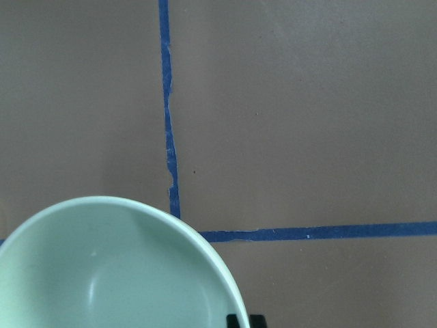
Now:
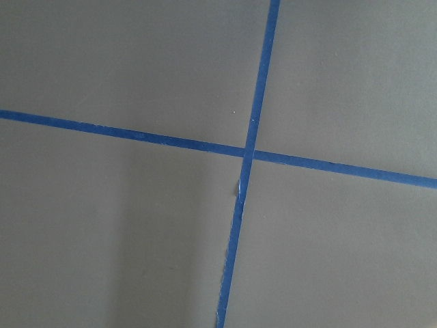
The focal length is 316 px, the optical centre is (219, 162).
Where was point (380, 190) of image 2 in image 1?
out of view
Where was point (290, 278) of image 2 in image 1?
out of view
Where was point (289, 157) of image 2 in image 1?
out of view
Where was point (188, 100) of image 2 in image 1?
out of view
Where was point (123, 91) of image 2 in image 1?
out of view
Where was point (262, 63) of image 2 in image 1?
out of view
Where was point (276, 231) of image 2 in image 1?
out of view
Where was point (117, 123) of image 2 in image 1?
out of view
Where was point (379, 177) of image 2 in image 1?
out of view
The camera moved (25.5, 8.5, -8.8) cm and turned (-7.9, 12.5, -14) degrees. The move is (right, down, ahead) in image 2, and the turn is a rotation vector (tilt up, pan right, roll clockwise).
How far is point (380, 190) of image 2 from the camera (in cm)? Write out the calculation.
Same point in image 1: out of view, so can't triangulate
Depth ~ 33.1 cm
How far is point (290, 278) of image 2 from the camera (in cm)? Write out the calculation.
Same point in image 1: out of view, so can't triangulate
Depth ~ 34.1 cm
